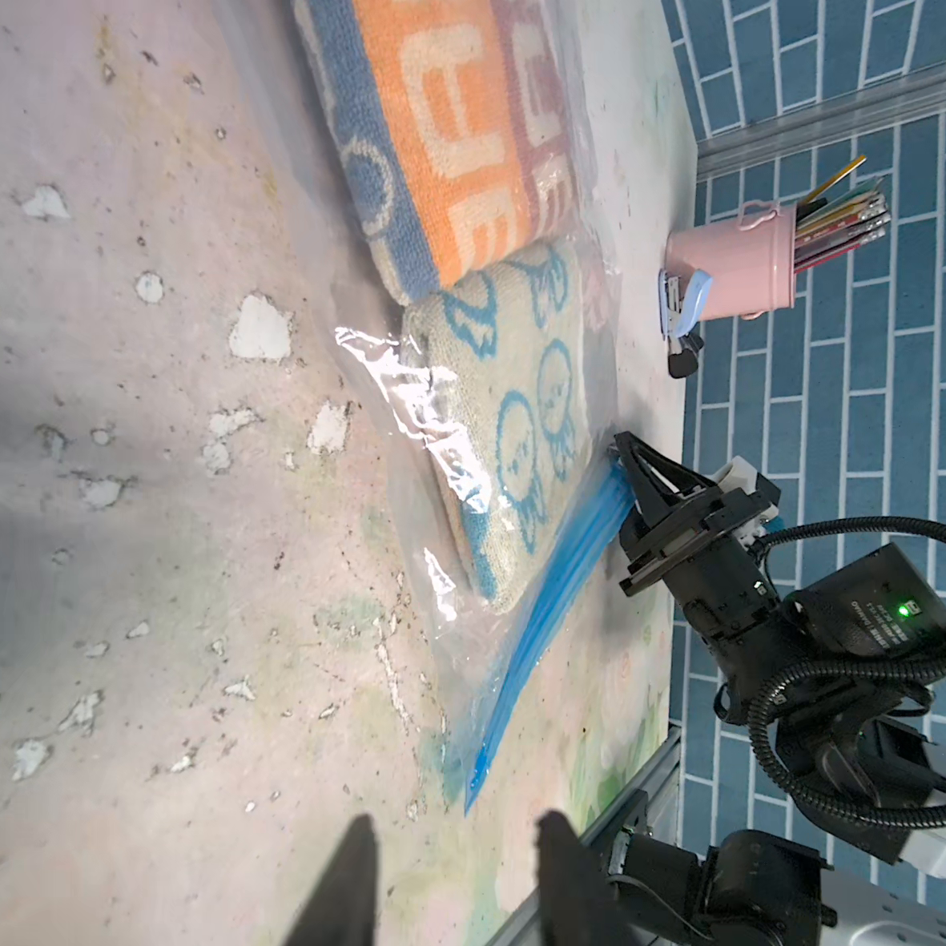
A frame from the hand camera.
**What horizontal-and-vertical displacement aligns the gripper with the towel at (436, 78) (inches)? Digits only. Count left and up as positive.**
(0.3, 5.0)

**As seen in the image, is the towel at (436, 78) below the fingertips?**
no

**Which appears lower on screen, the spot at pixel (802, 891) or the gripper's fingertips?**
the spot at pixel (802, 891)

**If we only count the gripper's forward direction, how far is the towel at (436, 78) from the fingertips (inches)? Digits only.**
5.8

